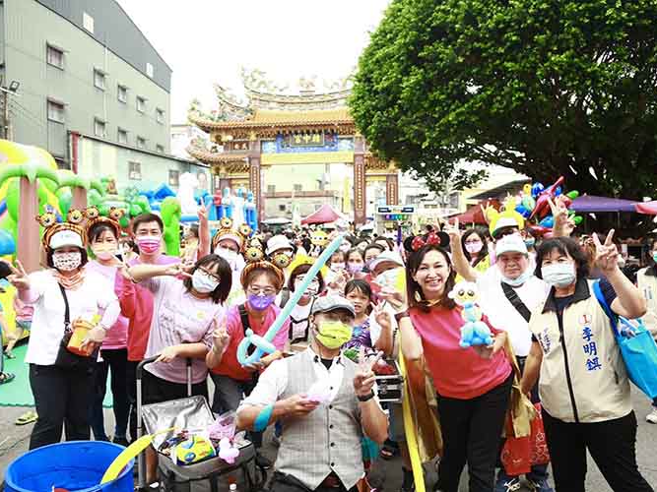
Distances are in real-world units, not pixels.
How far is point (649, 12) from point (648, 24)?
0.23 metres

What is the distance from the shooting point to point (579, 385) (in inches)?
103

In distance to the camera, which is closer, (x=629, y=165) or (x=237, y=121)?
(x=629, y=165)

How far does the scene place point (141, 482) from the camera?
3.28 meters

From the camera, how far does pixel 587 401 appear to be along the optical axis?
2595 millimetres

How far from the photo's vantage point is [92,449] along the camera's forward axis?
2719mm

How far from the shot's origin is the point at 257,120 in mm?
29236

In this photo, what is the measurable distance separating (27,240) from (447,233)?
723 centimetres

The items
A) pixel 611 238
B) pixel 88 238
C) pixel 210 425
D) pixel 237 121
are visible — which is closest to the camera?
pixel 611 238

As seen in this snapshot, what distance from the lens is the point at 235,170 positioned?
3018 centimetres

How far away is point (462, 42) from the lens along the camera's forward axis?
39.4ft

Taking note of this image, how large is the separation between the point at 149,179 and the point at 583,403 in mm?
18300

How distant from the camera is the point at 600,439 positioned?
2.58m

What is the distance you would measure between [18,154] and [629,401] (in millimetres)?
10079

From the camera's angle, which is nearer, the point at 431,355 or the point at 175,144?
the point at 431,355

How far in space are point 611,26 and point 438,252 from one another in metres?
10.3

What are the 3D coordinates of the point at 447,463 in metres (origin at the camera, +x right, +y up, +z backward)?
(0.67, -1.23, -3.02)

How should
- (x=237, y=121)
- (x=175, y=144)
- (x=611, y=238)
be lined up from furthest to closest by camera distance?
(x=175, y=144), (x=237, y=121), (x=611, y=238)

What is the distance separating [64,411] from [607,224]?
15.5 meters

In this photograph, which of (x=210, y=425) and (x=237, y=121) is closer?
(x=210, y=425)

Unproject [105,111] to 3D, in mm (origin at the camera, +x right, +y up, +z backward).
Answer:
(-11081, 6700, -26970)

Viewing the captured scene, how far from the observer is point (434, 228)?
158 inches

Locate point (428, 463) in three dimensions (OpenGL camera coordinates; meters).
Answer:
(0.78, -1.70, -4.17)
